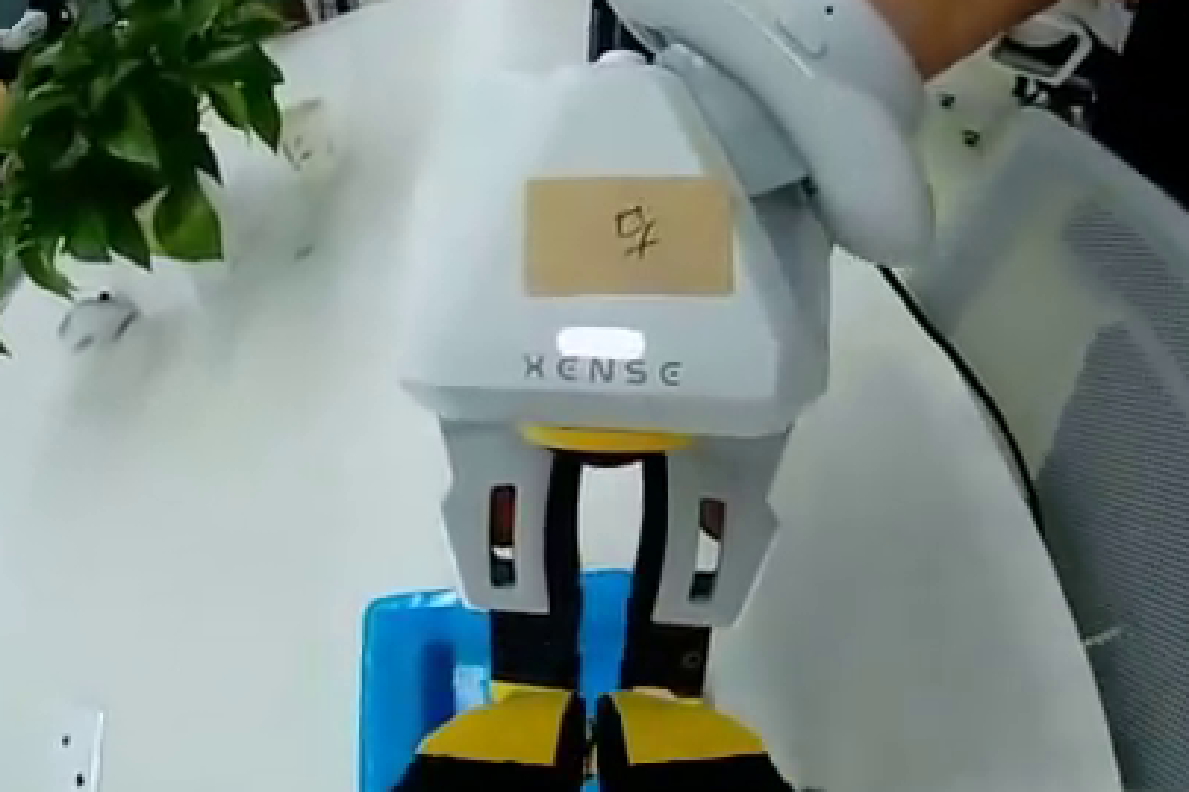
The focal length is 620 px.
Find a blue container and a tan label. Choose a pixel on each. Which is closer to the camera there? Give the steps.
Blue container: at (428, 643), depth ≈ 28.0 cm
Tan label: at (604, 234), depth ≈ 7.5 cm
Compare the depths: 7.5 < 28.0
Answer: tan label
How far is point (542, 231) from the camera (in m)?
0.076
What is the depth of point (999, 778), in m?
0.202
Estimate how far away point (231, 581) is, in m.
0.328
